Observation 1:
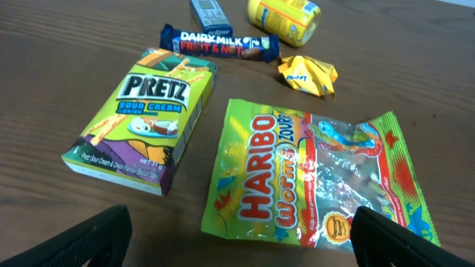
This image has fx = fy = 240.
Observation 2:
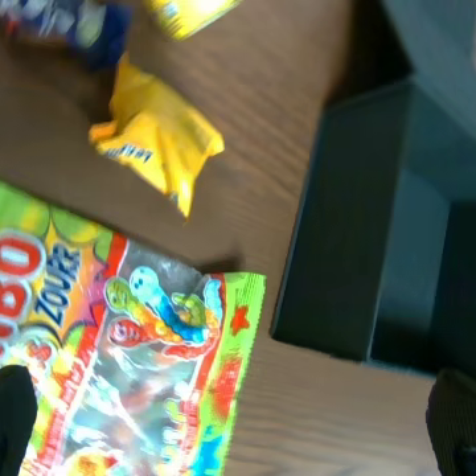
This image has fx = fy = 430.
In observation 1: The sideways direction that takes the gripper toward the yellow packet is right.
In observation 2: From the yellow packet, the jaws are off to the right as seen in the photo.
